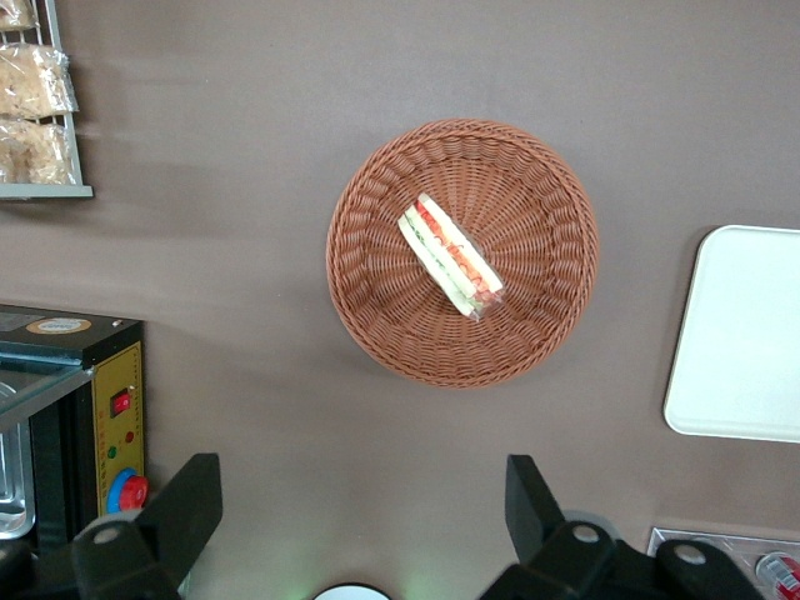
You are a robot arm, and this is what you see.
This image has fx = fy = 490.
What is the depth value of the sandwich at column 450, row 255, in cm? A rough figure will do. About 49 centimeters.
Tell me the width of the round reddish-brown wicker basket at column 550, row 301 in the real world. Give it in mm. It's about 288 millimeters across.
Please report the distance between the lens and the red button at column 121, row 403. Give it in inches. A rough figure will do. The red button at column 121, row 403 sits about 22 inches away.
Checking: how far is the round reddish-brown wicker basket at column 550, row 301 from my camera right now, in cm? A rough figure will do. About 56 centimeters from the camera.
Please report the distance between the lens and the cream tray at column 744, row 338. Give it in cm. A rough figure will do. Somewhere near 59 centimeters.
